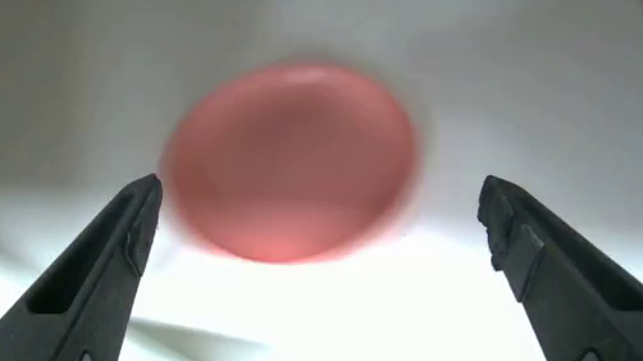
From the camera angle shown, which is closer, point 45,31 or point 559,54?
point 559,54

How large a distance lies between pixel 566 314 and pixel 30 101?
1.437ft

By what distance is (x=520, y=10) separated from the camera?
33.0 centimetres

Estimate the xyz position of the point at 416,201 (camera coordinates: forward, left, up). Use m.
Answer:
(0.256, -0.057, -0.013)

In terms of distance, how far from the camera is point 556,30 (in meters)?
0.312

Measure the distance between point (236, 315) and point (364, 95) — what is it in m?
0.170

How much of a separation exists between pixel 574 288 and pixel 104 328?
0.094 metres

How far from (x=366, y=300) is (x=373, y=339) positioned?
2.1cm

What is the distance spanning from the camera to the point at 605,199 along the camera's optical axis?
0.789 feet

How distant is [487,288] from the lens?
0.225 meters

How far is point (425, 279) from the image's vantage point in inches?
9.13

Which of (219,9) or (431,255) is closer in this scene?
(431,255)

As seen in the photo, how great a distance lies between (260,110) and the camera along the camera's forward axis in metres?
0.303

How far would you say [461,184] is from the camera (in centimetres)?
25.8

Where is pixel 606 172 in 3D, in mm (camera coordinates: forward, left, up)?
(248, -162, 4)

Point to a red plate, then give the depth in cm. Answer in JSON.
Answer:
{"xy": [290, 160], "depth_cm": 28.4}

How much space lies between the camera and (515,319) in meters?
0.216

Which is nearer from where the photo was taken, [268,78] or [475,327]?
[475,327]
